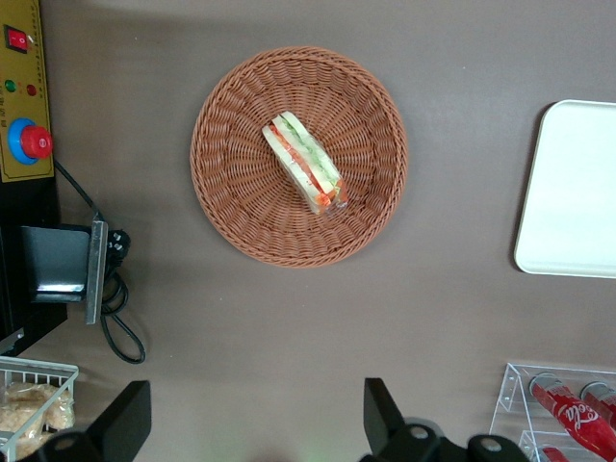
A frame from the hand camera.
In this photo, of the point at (362, 393) and the point at (114, 100), the one closer to the camera is the point at (114, 100).
The point at (378, 200) sits 53.4 centimeters from the camera.
In camera coordinates, the point at (371, 276) has a depth of 60.3 centimeters.
